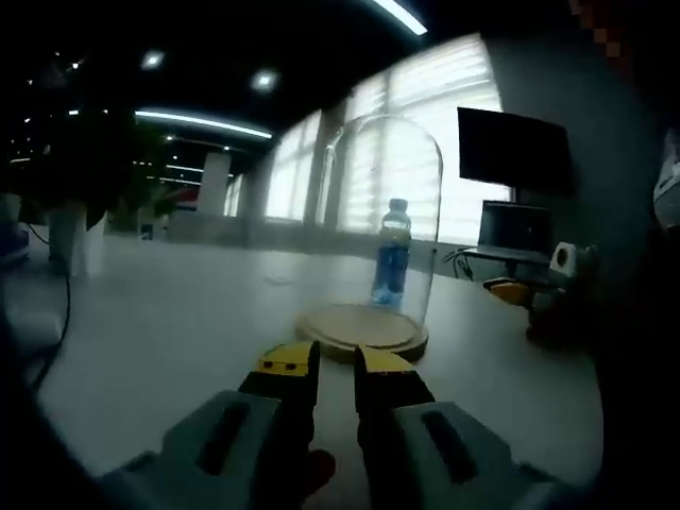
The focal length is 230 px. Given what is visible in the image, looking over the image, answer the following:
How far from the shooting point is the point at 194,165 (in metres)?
3.983

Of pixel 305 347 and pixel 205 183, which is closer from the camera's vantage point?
pixel 305 347

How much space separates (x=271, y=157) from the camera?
443.4cm

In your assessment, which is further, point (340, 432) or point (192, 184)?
point (192, 184)

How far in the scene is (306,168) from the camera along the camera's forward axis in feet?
10.710

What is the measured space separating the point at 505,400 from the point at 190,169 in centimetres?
557.9

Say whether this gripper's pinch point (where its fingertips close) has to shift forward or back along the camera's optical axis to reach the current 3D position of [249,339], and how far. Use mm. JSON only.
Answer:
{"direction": "forward", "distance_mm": 97}

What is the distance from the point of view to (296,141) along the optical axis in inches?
142.35

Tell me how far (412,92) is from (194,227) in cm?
210.5

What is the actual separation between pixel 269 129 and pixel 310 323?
183.81 inches

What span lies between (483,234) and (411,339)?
967 mm

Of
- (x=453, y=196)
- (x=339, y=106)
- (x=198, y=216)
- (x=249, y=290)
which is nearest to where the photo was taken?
(x=249, y=290)

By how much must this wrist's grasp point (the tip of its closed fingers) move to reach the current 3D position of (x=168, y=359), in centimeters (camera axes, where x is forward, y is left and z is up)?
(1.2, 15.8, -5.1)

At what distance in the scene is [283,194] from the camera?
3790 millimetres

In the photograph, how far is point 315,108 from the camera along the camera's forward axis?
129.74 inches

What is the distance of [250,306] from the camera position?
327 millimetres

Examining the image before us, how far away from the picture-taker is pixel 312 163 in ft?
10.363

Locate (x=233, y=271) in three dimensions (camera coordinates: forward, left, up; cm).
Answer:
(55.8, 30.6, -6.6)

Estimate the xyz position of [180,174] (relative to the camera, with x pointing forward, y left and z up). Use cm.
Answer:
(383.3, 370.1, 161.9)

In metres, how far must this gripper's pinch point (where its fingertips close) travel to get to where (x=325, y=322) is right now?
0.166

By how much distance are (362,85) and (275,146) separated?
2615 mm

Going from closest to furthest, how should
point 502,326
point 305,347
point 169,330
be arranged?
point 305,347
point 169,330
point 502,326

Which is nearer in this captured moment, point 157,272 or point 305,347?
point 305,347

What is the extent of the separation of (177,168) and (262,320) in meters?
5.372

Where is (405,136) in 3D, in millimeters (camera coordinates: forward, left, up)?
(223, -67, 123)

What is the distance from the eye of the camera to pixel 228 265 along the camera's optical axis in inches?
24.91

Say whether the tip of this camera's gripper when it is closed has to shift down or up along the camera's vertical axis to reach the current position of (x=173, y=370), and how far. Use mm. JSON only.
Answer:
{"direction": "down", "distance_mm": 54}
